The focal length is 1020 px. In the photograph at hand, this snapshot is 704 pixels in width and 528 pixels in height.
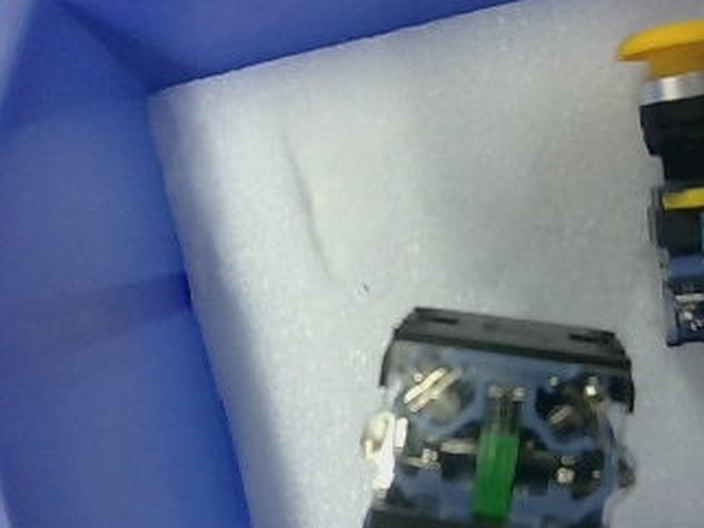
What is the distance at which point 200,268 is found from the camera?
0.964ft

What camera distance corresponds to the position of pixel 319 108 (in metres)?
0.284

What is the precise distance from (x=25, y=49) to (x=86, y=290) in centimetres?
5.6

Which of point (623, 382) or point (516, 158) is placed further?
point (516, 158)

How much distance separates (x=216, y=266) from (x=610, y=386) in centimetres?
17.3

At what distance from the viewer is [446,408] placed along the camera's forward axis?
0.464ft

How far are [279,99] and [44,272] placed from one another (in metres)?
0.092

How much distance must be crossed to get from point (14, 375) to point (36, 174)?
48 millimetres

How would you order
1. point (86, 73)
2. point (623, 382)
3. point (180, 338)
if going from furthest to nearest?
point (180, 338) > point (86, 73) > point (623, 382)

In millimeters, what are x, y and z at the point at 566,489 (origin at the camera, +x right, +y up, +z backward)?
(29, -30, -135)

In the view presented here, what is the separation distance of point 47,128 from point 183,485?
3.73 inches

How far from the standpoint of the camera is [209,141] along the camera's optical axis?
0.291 meters

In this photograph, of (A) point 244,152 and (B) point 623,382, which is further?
(A) point 244,152

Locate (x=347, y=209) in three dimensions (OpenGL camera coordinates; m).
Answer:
(-0.001, 0.015, -0.285)

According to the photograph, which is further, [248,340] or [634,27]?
[248,340]

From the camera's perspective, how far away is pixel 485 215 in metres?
0.278

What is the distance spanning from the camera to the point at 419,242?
0.924 ft

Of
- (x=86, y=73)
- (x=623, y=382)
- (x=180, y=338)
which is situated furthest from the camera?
(x=180, y=338)

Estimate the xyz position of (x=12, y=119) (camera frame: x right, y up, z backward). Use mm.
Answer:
(-72, 31, -223)

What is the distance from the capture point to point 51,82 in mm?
243

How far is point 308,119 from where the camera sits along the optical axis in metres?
0.285

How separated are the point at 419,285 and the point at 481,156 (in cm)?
4.0

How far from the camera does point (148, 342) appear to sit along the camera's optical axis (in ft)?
0.858
